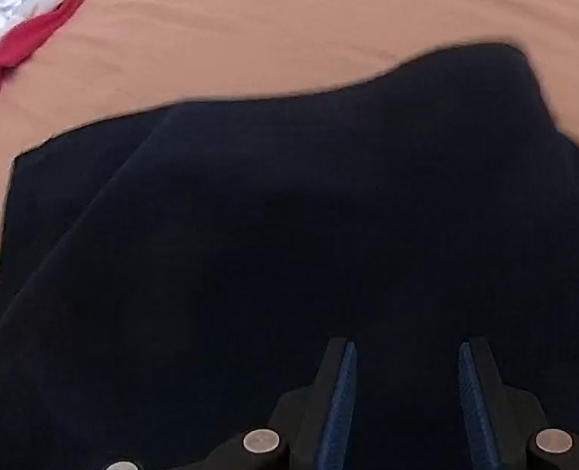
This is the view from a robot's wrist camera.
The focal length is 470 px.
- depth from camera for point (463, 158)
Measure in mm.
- ~113 millimetres
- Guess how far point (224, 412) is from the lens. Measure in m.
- ~0.11 metres
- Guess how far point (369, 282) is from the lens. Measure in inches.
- ~4 inches
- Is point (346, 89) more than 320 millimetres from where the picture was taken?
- no
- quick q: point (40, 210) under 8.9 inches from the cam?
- yes
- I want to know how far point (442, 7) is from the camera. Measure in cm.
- ~15 centimetres
